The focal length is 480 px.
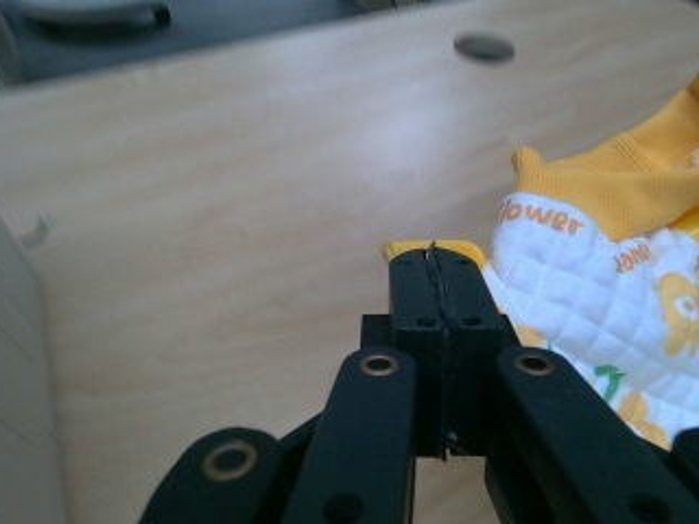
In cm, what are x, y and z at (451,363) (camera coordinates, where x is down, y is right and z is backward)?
(1.7, 1.7, -7.8)

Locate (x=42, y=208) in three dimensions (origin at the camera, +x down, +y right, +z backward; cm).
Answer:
(-2.8, -15.8, -25.5)

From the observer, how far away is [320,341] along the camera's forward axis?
0.203m

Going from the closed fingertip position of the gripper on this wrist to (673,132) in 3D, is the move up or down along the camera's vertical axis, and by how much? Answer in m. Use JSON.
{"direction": "up", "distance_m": 0.057}

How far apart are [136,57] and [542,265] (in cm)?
159.0

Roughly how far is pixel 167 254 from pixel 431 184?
0.143 m

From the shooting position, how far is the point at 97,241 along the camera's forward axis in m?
0.240

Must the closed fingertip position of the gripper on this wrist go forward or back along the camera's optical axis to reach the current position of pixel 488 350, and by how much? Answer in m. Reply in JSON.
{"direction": "back", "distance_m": 0.036}

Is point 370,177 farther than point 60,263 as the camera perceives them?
Yes

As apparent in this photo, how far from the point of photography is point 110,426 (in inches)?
7.15

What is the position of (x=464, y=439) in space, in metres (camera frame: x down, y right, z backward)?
(0.030, 0.019, -0.078)

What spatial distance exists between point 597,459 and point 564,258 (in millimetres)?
91

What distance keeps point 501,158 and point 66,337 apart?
0.795 feet

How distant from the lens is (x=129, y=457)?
174 mm

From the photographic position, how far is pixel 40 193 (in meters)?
0.263

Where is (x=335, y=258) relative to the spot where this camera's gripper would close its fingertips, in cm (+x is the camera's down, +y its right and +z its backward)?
(-0.9, -2.4, -12.0)

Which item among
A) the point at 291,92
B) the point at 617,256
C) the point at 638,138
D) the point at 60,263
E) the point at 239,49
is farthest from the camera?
the point at 239,49

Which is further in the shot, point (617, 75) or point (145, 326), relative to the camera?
point (617, 75)

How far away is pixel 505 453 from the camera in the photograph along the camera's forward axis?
0.072 metres

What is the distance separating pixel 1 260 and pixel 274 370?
10.5 centimetres

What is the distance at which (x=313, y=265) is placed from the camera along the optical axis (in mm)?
230

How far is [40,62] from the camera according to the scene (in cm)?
142.1

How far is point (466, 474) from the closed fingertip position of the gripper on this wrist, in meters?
0.092

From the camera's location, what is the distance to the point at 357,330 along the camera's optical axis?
206mm

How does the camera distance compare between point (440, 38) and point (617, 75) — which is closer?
point (617, 75)

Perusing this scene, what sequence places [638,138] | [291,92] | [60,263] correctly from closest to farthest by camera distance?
[638,138] < [60,263] < [291,92]

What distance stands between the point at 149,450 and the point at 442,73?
0.988ft
